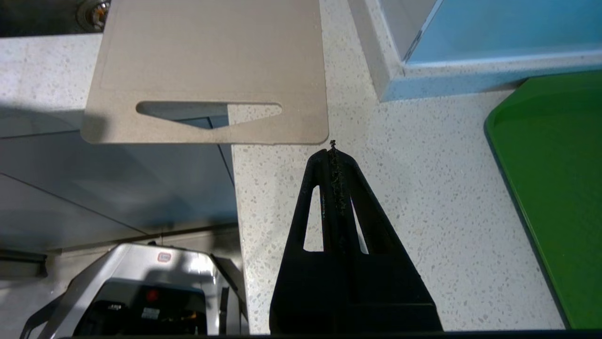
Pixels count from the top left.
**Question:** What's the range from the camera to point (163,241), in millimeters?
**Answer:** 1124 mm

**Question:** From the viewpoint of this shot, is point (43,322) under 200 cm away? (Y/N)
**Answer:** Y

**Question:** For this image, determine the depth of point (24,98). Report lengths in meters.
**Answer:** 0.312 m

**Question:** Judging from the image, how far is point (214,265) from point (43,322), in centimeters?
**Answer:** 47.3 cm

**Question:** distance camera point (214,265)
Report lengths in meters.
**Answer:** 0.874 m

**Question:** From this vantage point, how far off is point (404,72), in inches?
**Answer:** 12.2 in

